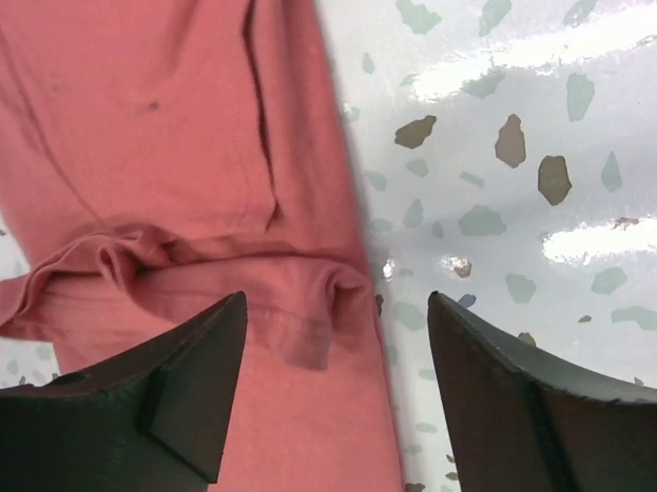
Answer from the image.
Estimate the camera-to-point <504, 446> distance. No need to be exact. Somewhere near 77 millimetres.
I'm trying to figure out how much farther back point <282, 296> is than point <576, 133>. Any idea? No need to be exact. The gap is 46 millimetres.
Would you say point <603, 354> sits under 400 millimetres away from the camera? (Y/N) Y
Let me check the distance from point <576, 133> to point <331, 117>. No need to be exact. Best guess: 102 millimetres.
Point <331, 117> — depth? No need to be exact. I'd say 190 millimetres.
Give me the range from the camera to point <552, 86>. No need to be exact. Close to 158 millimetres.
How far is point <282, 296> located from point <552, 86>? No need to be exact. Estimated: 148 millimetres.
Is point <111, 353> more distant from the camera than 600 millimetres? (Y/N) N
